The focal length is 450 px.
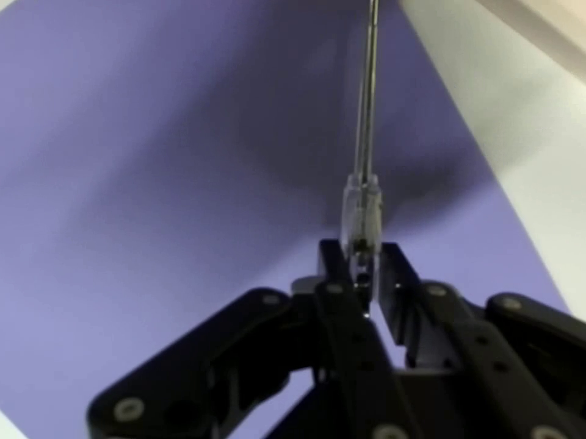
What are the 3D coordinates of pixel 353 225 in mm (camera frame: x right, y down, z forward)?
(22, 2, 168)

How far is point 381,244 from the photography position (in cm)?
16.4

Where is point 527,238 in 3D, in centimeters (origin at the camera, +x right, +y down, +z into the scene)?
(10.8, 0.9, 21.0)

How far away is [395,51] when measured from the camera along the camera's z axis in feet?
0.616

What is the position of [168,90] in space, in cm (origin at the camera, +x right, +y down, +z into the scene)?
(-5.2, -5.4, 18.8)

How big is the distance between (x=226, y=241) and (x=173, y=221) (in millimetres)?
25

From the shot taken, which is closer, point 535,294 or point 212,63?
point 212,63

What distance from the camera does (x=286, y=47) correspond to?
186 millimetres

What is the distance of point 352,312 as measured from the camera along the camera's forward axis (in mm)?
113

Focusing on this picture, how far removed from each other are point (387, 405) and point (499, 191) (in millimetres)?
156

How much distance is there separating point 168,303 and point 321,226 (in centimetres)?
8.1

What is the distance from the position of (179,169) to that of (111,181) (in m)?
0.031

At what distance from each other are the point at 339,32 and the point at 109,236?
0.439ft

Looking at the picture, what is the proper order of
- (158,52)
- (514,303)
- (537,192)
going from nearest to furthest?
1. (514,303)
2. (158,52)
3. (537,192)

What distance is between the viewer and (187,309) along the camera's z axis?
0.211m

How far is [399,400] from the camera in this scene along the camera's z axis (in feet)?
0.254

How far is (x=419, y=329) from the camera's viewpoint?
12.3 centimetres

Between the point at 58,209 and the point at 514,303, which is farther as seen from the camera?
the point at 58,209

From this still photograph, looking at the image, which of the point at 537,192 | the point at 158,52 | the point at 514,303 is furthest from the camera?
the point at 537,192

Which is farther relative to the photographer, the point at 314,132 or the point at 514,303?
the point at 314,132

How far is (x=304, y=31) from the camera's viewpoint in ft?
0.605

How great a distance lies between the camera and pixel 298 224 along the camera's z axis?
0.668 feet

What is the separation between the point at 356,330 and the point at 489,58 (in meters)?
0.146
